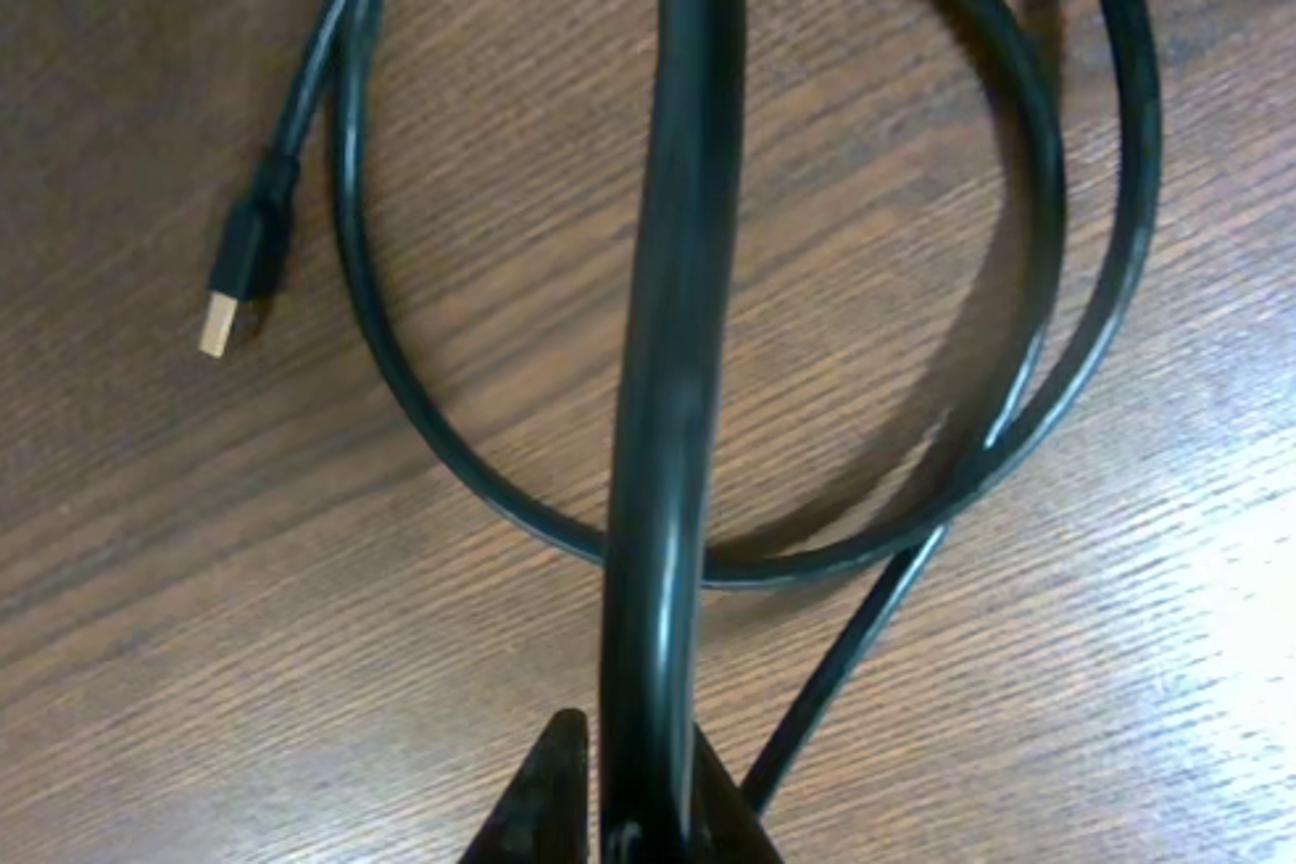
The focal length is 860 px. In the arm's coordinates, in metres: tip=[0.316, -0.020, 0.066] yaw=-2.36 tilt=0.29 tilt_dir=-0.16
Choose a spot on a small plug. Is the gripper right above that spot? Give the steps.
Small plug: at (248, 264)
Where the gripper would land: (695, 570)
Gap right in the picture ≈ -0.086 m
Gap up in the picture ≈ 0.056 m
Picture right, in the arm's axes = (cos(yaw), sin(yaw)) = (cos(-2.36), sin(-2.36)) = (-0.710, -0.704)
Picture up, in the arm's axes = (-sin(yaw), cos(yaw)) = (0.704, -0.710)
Move = gap right × picture right + gap up × picture up = -0.086 × (-0.710, -0.704) + 0.056 × (0.704, -0.710) = (0.100, 0.021) m
New position = tip + move = (0.316, -0.020) + (0.100, 0.021) = (0.416, 0.001) m
Length of the move = √(0.100² + 0.021²) = 0.102 m
Lined up (within 0.02 m)? 0.102 ≥ 0.02, so no
